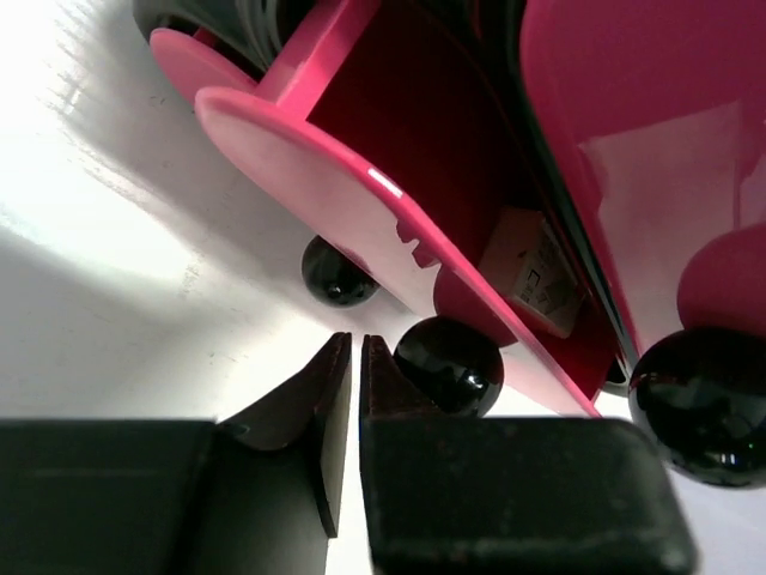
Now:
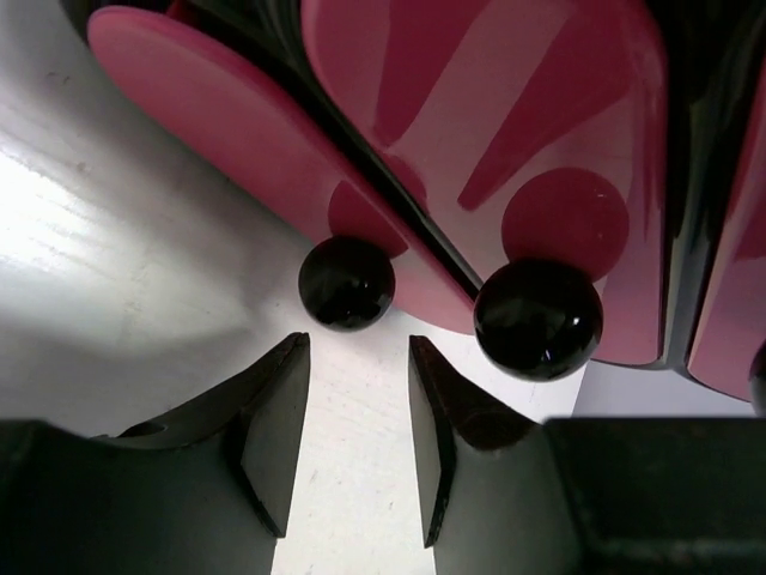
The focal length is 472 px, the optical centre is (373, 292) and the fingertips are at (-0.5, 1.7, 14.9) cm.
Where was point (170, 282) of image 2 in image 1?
[219, 264]
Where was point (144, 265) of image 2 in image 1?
[199, 250]
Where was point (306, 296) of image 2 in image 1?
[307, 274]
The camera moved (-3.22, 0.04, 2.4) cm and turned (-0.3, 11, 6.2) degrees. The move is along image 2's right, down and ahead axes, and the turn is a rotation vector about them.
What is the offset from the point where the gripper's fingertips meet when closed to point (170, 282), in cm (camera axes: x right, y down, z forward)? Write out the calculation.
Match in image 1: (219, 264)
Lens distortion: small
Corrected for the turn = (219, 264) rotated by (0.3, -11, -6.2) degrees = (108, 282)
Disparity in x = 108 - 170 = -62 px
Pixels from centre = 108 - 373 = -265 px
Depth = (focal length × move right - pixels from centre × move ahead) / disparity = (472 × (-3.22) - (-265) × 2.4) / (-62) = (-1519.84 - (-636)) / (-62) = -883.84 / (-62) = 14.3 cm
Right of the camera = (x - centre x) × depth / focal length = (170 - 373) × 14.3 / 472 = -6.2 cm
Down from the camera = (y - centre y) × depth / focal length = (282 - 292) × 14.3 / 472 = -0.3 cm
Offset = (right, down, depth) - fingertips = (-6.2, -0.3, 14.3) - (-0.5, 1.7, 14.9) = (-5.7, -2.0, -0.6) cm
If I closed now, would that point be between the fingertips? no
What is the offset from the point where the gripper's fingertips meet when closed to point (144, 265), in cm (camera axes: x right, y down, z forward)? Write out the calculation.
Match in image 1: (199, 250)
Lens distortion: small
Corrected for the turn = (199, 250) rotated by (0.3, -11, -6.2) degrees = (83, 269)
Disparity in x = 83 - 144 = -61 px
Pixels from centre = 83 - 373 = -290 px
Depth = (focal length × move right - pixels from centre × move ahead) / disparity = (472 × (-3.22) - (-290) × 2.4) / (-61) = (-1519.84 - (-696)) / (-61) = -823.84 / (-61) = 13.5 cm
Right of the camera = (x - centre x) × depth / focal length = (144 - 373) × 13.5 / 472 = -6.5 cm
Down from the camera = (y - centre y) × depth / focal length = (265 - 292) × 13.5 / 472 = -0.8 cm
Offset = (right, down, depth) - fingertips = (-6.5, -0.8, 13.5) - (-0.5, 1.7, 14.9) = (-6.0, -2.5, -1.4) cm
If I closed now, would that point be between the fingertips? no
